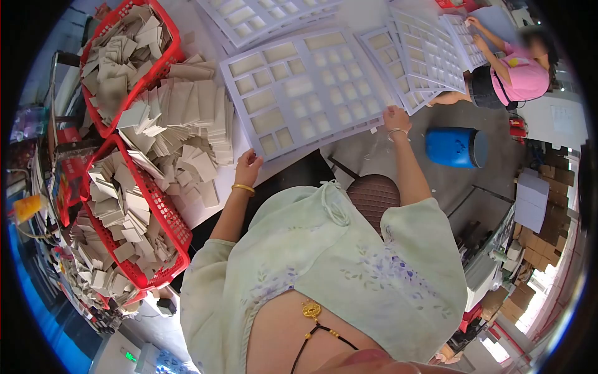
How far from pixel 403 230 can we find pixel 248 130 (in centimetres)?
46.2

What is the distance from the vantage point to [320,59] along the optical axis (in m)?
0.495

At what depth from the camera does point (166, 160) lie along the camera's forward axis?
482mm

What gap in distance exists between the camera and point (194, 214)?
23.21 inches

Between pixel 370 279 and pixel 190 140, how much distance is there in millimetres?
585

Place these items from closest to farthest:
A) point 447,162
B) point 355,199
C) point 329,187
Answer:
point 329,187 → point 355,199 → point 447,162

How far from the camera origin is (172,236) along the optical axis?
428 millimetres

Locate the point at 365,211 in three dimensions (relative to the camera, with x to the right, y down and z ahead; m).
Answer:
(0.218, 0.076, 0.607)

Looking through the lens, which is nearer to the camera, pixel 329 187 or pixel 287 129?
pixel 329 187

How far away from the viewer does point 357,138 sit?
1.373 meters

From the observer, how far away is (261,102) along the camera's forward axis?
506 mm

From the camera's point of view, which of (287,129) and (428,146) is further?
(428,146)

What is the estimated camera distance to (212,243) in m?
0.389

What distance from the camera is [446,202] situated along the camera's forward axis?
155.2 centimetres

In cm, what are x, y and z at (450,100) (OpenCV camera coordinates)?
(122.6, -71.1, 107.3)

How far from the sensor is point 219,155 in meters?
0.539

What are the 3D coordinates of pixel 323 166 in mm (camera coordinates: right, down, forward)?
(89, -80, 720)

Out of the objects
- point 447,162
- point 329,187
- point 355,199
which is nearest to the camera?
point 329,187

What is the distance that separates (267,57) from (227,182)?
41.3cm

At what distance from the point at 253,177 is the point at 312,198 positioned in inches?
6.07

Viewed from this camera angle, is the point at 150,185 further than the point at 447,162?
No

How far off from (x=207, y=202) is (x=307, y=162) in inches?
15.24

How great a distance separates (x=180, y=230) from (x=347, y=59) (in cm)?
75.4
